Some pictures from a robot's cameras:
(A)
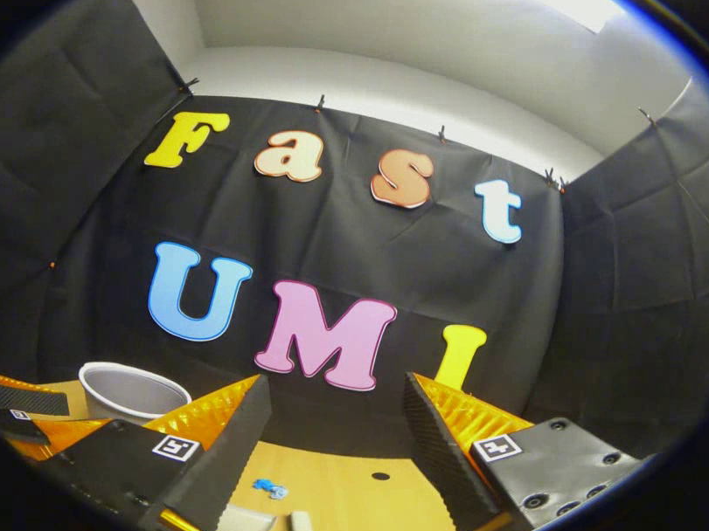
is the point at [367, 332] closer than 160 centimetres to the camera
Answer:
yes
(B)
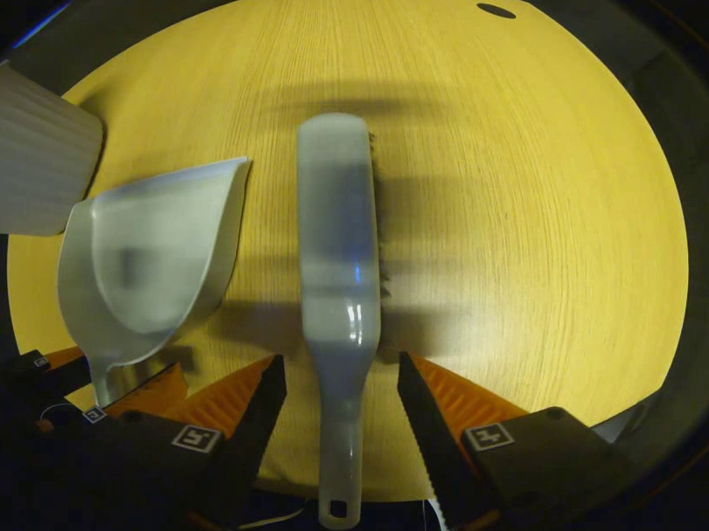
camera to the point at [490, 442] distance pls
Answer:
about 5.6 centimetres
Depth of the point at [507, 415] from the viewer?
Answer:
about 7.2 centimetres
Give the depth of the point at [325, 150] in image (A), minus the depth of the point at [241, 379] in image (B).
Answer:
90.1 centimetres
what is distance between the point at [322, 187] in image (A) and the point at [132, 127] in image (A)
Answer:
about 94.9 centimetres
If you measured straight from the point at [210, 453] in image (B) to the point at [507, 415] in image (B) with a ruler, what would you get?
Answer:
about 9.1 centimetres
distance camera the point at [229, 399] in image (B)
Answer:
about 8.2 centimetres
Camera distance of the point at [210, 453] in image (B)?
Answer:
about 4.8 centimetres
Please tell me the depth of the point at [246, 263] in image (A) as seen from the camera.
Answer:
about 86.6 centimetres
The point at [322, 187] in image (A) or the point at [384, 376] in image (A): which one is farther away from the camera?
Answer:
the point at [322, 187] in image (A)
